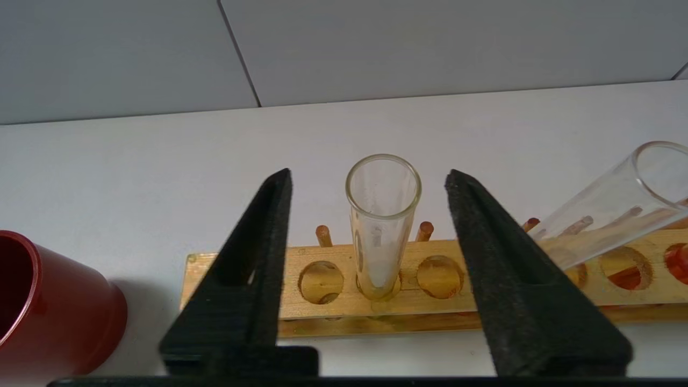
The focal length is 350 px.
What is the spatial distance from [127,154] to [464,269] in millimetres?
330

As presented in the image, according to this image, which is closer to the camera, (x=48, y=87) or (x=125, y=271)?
(x=125, y=271)

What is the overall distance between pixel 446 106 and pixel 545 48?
96 mm

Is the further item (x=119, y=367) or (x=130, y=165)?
(x=130, y=165)

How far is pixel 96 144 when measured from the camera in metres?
0.352

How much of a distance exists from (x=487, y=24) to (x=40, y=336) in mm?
367

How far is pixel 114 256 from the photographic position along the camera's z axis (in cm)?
28.7

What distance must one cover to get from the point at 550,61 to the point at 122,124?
0.429 m

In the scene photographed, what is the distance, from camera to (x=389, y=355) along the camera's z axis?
23.8 centimetres

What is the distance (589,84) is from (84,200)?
504 mm

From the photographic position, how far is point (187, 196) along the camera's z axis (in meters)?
0.313

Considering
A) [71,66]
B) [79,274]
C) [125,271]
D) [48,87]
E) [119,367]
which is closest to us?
[79,274]

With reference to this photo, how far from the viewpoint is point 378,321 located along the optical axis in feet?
0.767

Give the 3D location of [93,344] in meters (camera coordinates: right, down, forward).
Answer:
(-0.163, 0.102, 0.226)

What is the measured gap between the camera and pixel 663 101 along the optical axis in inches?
12.92

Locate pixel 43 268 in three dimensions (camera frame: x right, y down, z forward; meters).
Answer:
(-0.165, 0.043, 0.191)

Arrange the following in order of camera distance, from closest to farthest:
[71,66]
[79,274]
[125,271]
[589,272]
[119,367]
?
[589,272]
[79,274]
[119,367]
[125,271]
[71,66]

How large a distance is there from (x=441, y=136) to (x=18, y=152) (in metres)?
0.428

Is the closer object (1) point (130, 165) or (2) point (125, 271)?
(2) point (125, 271)

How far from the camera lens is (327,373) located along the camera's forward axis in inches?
9.28

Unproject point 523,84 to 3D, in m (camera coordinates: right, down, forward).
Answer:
(0.181, -0.106, 0.342)

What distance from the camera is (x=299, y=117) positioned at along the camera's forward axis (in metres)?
0.350

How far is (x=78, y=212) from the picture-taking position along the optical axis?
312mm
